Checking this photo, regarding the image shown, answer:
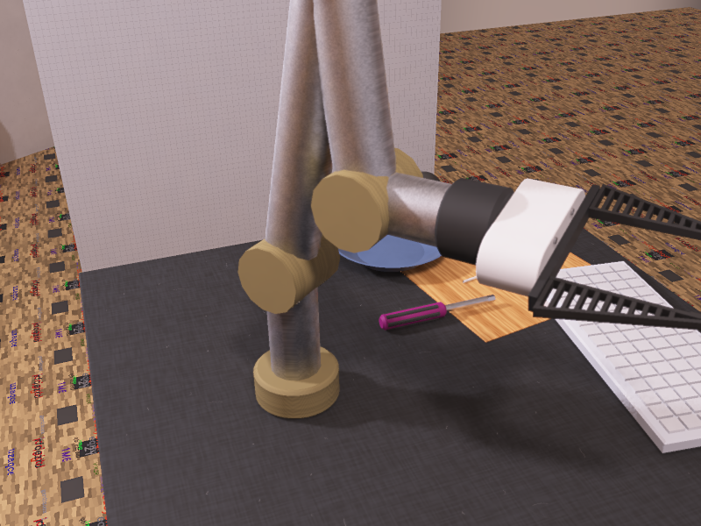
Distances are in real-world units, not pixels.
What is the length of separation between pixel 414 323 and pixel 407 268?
11.4cm

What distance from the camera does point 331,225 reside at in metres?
0.59

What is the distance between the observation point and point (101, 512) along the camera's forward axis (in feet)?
5.83

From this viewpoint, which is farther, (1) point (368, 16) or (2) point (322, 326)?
(2) point (322, 326)

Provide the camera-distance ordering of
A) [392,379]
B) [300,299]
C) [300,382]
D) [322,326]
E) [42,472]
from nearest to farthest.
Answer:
[300,299] → [300,382] → [392,379] → [322,326] → [42,472]

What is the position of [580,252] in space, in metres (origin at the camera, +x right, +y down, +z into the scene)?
(0.300, -0.014, 1.000)

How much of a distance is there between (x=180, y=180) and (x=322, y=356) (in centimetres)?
69.0

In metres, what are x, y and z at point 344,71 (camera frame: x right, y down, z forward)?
(-0.004, -0.134, 0.537)

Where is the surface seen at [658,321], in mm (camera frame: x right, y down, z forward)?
(185, 35, 460)

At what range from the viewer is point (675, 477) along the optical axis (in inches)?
25.83

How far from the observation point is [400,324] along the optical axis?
846 millimetres

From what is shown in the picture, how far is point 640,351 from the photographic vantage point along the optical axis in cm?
78.3

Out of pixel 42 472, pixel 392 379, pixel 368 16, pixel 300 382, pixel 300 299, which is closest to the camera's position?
pixel 368 16

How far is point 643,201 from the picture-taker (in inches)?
21.48

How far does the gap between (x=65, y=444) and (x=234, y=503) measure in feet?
4.95

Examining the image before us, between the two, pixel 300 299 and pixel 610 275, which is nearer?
pixel 300 299

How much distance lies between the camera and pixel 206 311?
0.89m

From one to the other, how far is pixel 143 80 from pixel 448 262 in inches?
23.90

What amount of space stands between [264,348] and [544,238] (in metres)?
0.41

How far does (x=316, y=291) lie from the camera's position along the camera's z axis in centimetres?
69.6

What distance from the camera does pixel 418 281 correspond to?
939mm

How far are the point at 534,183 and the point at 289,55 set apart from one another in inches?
7.91

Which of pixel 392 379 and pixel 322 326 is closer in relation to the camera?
pixel 392 379
